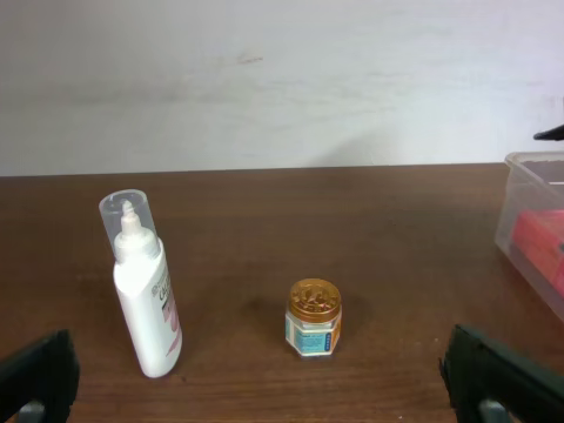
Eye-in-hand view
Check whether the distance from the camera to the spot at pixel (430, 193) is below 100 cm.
Yep.

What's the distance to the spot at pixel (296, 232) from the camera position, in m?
0.46 m.

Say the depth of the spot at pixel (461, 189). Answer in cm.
55 cm.

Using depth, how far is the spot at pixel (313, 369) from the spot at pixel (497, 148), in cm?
51 cm.

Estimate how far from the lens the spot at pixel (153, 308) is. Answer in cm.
25 cm.

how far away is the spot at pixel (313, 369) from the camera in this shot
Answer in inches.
12 in.

